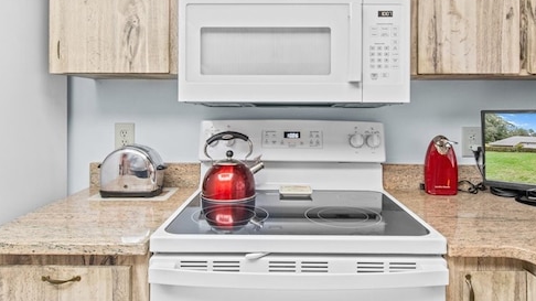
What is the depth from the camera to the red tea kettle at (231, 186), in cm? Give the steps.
Opposite edges: (235, 131), (228, 229)
Actual size parallel to the image plane ≈ 32.5 cm
Size in the image = sqrt((235 - 228)^2 + (229 - 131)^2) = 98 px
Focal length ≈ 400 px
Depth = focal length * actual size / size in the image = 400 * 32.5 / 98 = 132.7 cm
